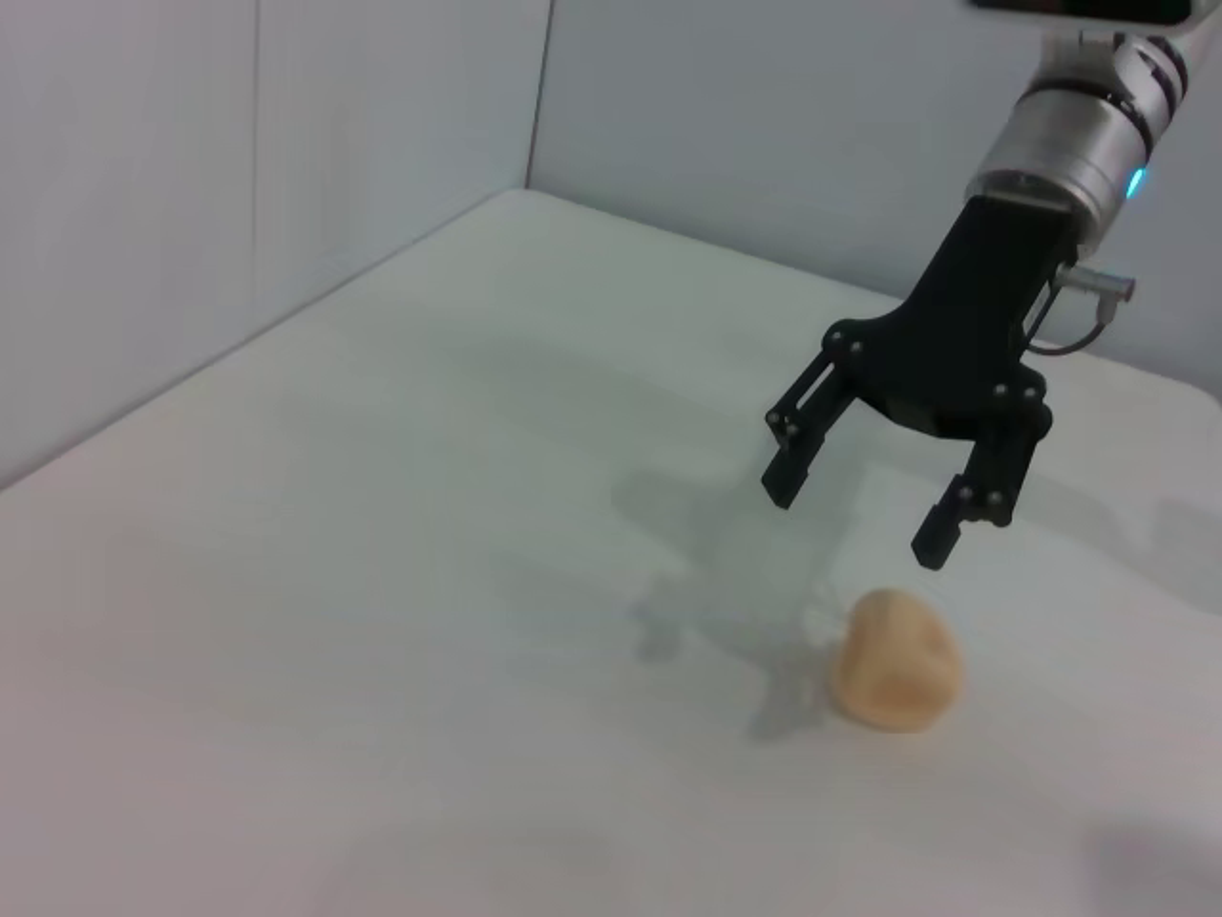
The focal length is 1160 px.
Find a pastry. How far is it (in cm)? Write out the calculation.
Position in the image: (898, 658)
Edges: (878, 728), (923, 602)
Size in pixels = √((923 - 878)² + (728 - 602)²) = 134 px
Actual size ≈ 6.0 cm
Depth = focal length × actual size / size in pixels = 1160 × 6.0 / 134 = 51.9 cm
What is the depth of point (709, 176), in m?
0.94
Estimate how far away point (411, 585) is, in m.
0.53
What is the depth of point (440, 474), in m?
0.60
